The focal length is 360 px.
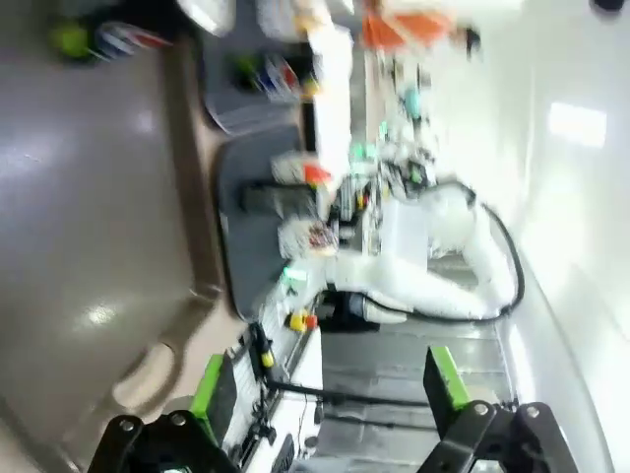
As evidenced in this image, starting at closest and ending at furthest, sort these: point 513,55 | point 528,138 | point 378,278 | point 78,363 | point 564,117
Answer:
point 78,363
point 378,278
point 564,117
point 513,55
point 528,138

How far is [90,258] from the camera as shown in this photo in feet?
0.768

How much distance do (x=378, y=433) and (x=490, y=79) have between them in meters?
3.573

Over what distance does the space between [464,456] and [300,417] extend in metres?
1.249

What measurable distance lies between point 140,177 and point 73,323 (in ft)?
0.452

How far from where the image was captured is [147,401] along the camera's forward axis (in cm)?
27.5

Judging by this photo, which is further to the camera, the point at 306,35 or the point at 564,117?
the point at 564,117

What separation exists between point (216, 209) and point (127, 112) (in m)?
0.182

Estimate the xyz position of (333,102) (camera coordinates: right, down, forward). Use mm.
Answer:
(43, -329, 805)

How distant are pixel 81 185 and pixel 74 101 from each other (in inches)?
2.46

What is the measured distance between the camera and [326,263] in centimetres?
107.7

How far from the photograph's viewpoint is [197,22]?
16.0cm

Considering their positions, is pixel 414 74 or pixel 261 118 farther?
pixel 414 74

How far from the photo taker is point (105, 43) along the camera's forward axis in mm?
167

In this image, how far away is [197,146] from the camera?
0.330 m

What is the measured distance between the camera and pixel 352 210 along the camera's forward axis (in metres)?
2.490

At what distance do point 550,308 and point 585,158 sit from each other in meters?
1.279

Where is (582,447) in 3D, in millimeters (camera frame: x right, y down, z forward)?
(1963, 1514, 1755)

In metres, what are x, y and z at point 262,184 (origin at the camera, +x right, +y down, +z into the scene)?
(-0.081, -0.088, 0.543)

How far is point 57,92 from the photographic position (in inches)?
7.31

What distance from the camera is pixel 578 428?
6.131 feet

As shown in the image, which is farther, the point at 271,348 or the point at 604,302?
the point at 604,302

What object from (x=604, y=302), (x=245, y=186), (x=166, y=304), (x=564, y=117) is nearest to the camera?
(x=166, y=304)
